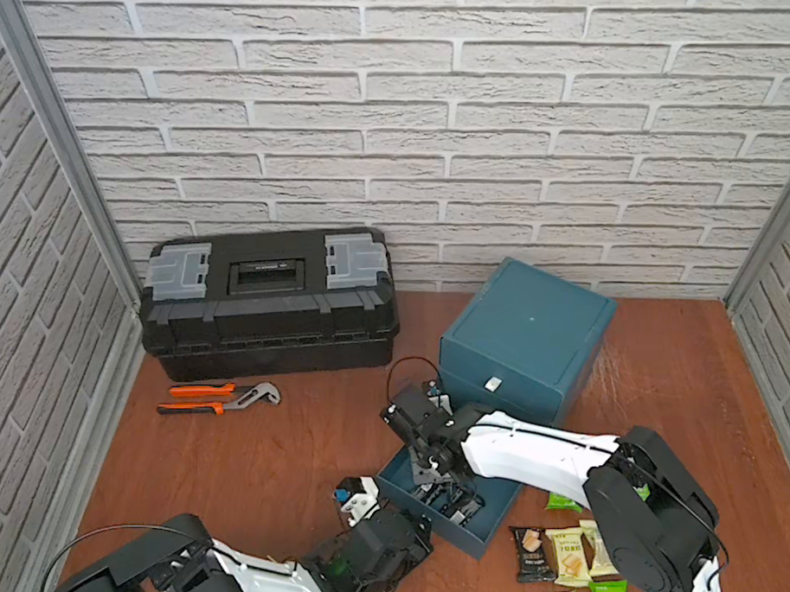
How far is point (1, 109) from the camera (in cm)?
85.8
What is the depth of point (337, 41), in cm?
88.8
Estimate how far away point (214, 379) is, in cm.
108.6
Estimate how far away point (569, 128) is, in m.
0.996
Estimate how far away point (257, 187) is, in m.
1.081
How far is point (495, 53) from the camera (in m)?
0.904
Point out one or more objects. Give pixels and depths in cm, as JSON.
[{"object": "teal drawer cabinet", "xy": [527, 339], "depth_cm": 87.8}, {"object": "black plastic toolbox", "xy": [254, 303], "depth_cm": 98.7}, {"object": "orange handled groove pliers", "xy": [229, 395], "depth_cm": 107.3}]
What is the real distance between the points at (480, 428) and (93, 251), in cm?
81.0
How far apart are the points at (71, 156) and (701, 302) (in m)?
1.168
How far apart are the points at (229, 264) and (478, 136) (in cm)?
45.4
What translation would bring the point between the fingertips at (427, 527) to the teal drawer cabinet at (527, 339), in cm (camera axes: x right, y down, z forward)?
14.0, -27.1, -2.5
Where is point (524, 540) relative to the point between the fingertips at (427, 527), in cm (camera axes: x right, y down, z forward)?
14.2, 2.0, 0.5
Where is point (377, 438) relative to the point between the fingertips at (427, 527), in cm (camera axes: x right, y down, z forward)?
-7.7, -11.2, 13.3
